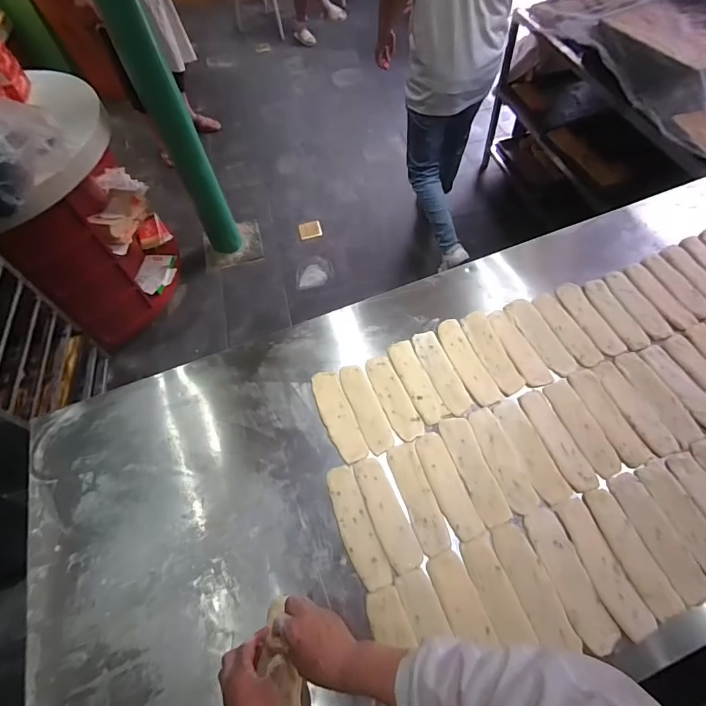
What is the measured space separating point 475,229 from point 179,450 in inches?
82.24

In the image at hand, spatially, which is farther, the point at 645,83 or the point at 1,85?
the point at 1,85

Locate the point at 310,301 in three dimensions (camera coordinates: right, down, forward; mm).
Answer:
(-209, -251, 2020)

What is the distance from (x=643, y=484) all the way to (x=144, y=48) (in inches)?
76.65

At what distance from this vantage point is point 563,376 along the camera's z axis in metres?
0.841

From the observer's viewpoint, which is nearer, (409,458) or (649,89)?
(409,458)

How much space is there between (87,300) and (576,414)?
1678 mm

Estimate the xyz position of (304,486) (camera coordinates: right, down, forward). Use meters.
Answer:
(-0.088, 0.246, 0.761)

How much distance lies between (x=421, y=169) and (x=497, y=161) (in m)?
0.927

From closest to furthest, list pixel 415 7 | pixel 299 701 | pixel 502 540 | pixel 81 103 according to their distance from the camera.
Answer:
pixel 299 701 → pixel 502 540 → pixel 415 7 → pixel 81 103

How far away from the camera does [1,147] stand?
44.85 inches

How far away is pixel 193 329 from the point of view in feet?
6.383

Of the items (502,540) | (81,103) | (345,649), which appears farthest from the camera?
(81,103)

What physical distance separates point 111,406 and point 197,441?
9.13 inches

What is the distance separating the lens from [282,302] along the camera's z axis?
6.576 feet

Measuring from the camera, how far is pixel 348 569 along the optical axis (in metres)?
0.686

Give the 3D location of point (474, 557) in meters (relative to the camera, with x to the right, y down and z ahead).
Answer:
(0.200, 0.337, 0.683)

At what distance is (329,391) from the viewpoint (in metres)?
0.851

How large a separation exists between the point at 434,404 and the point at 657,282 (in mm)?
619

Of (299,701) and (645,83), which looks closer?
(299,701)

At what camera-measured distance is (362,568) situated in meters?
0.680

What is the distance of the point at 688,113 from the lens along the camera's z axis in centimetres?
122.4

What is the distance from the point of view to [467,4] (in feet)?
4.157
